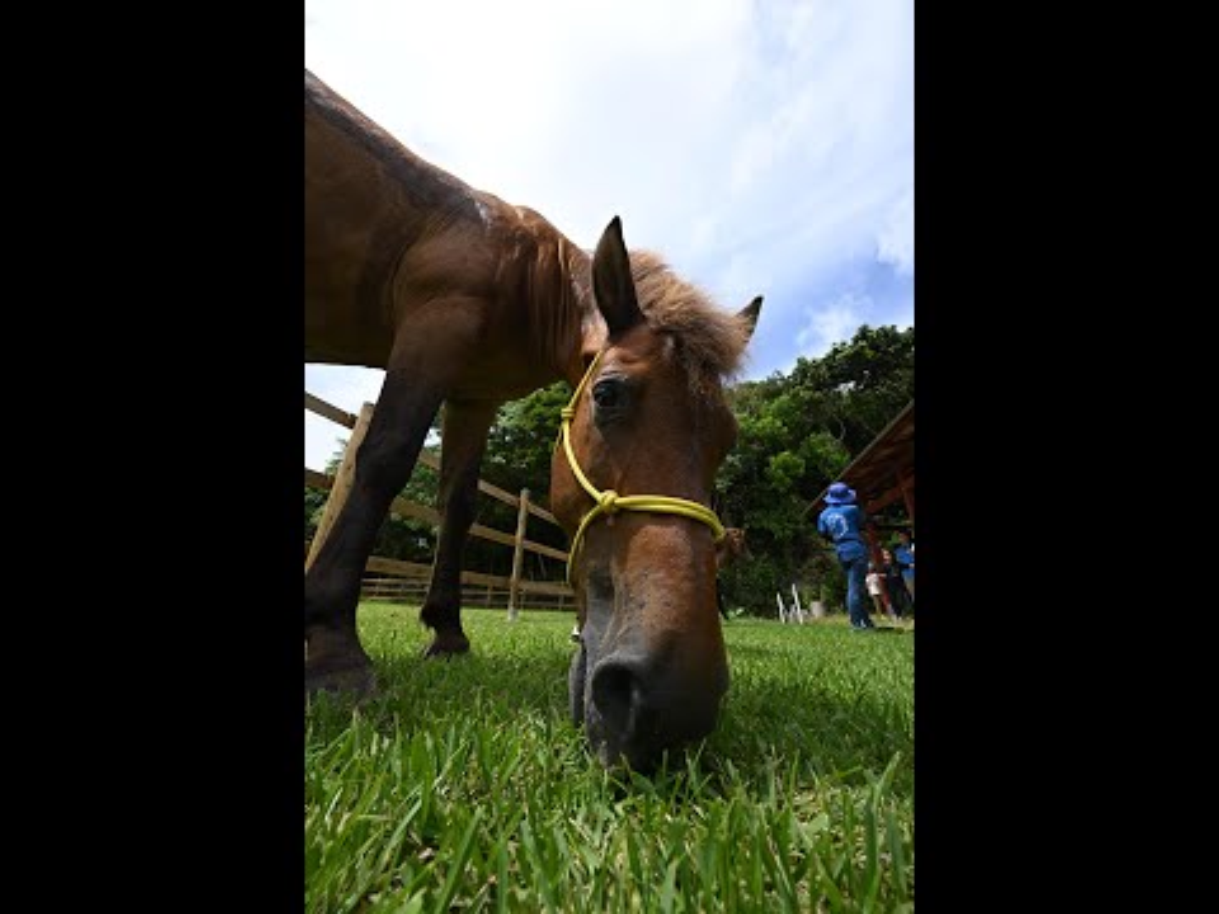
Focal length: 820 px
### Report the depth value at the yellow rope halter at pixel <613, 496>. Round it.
90 cm

